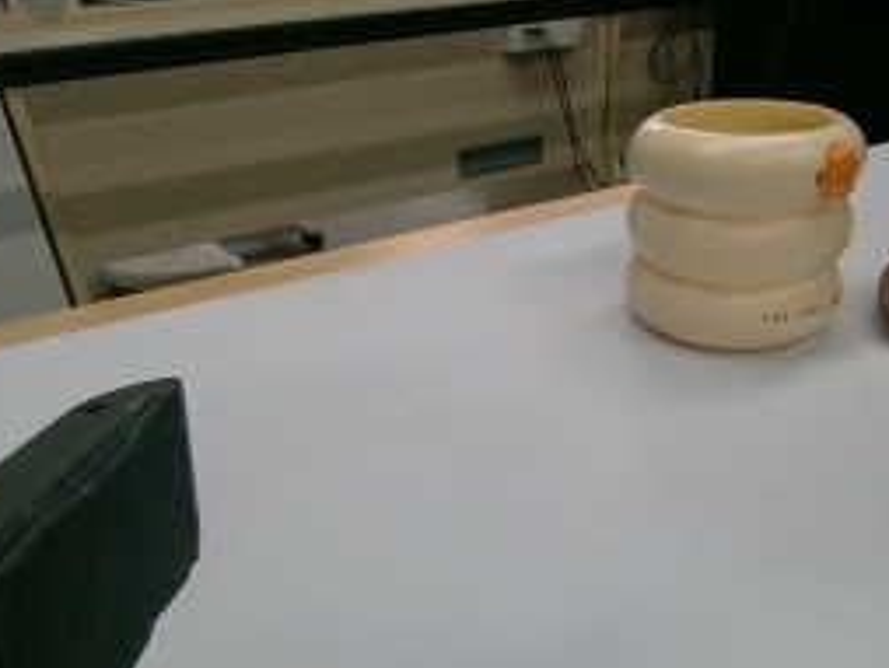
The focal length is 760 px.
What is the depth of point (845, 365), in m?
0.34
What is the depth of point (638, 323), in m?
0.39
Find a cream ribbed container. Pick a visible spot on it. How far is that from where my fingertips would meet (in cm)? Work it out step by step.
Where the fingertips would meet: at (531, 410), depth ≈ 11.4 cm
Cream ribbed container: at (747, 166), depth ≈ 31.1 cm
Ahead = object depth − fingertip depth = 31.1 − 11.4 = 19.7 cm
Right of the fingertips ≈ 10.5 cm
Down from the fingertips ≈ -8.7 cm
Total distance = √(ahead² + right² + down²) = √(19.7² + 10.5² + (-8.7)²) = 24.0 cm
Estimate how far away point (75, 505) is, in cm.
6.8
